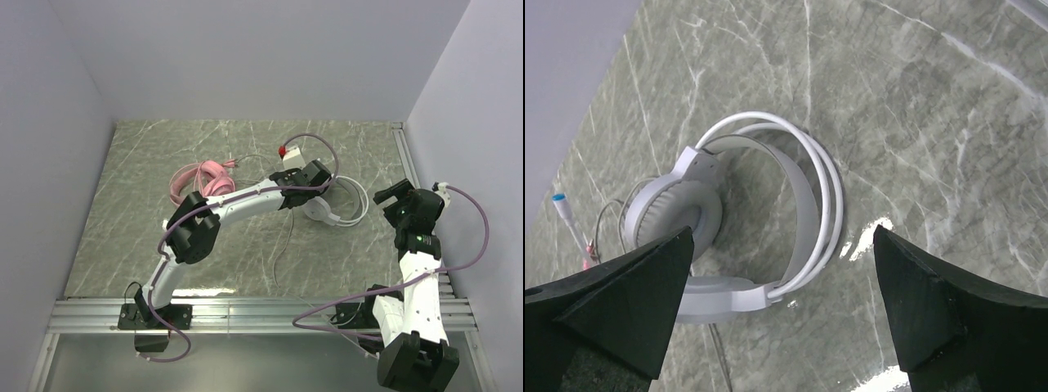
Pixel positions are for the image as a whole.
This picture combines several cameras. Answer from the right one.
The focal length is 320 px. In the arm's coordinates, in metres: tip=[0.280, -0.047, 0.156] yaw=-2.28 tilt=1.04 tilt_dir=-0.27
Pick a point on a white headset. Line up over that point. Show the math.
White headset: pixel (807, 196)
Going straight down, the gripper lands at: (891, 219)
Offset right in the picture ≈ -0.074 m
Offset up in the picture ≈ 0.019 m
Picture right, in the arm's axes = (cos(yaw), sin(yaw)) = (cos(-2.28), sin(-2.28)) = (-0.651, -0.759)
Picture up, in the arm's axes = (-sin(yaw), cos(yaw)) = (0.759, -0.651)
Move = offset right × picture right + offset up × picture up = -0.074 × (-0.651, -0.759) + 0.019 × (0.759, -0.651) = (0.063, 0.044) m
New position = tip + move = (0.280, -0.047) + (0.063, 0.044) = (0.343, -0.003) m
Length of the move = √(0.063² + 0.044²) = 0.077 m
Lined up already (within 0.02 m)? 0.077 ≥ 0.02, so no
